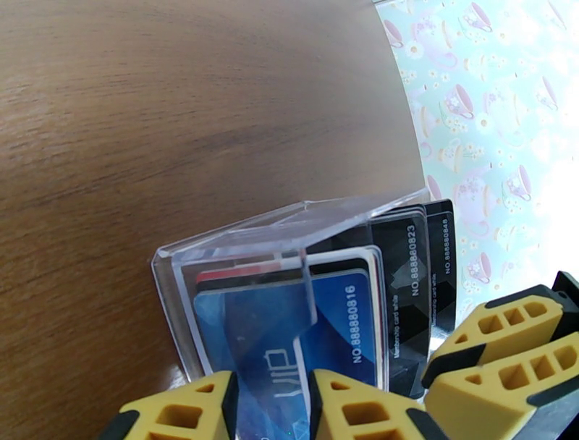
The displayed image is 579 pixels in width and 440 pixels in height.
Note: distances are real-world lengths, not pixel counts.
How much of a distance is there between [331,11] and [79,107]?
0.25 meters

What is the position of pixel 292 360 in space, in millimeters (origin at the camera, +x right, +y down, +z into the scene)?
(5, 39, 85)

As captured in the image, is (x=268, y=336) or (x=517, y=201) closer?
(x=268, y=336)

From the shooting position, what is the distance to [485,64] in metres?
0.38

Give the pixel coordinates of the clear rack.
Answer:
[239,242]

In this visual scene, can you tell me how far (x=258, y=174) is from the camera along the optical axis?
13.3cm

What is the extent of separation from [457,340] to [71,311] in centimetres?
12.6

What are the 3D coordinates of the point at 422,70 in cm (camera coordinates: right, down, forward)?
(27.0, -29.1, 45.8)

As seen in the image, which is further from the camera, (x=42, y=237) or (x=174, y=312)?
(x=174, y=312)

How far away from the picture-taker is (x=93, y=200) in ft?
0.25

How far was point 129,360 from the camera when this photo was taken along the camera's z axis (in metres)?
0.08

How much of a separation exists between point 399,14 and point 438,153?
0.29 metres

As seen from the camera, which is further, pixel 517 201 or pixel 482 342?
pixel 517 201

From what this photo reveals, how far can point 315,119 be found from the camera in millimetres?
177

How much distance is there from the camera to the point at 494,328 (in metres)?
0.09

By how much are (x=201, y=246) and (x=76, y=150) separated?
0.05 meters

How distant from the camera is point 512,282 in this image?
1.518ft

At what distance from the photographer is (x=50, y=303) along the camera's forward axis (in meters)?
0.06
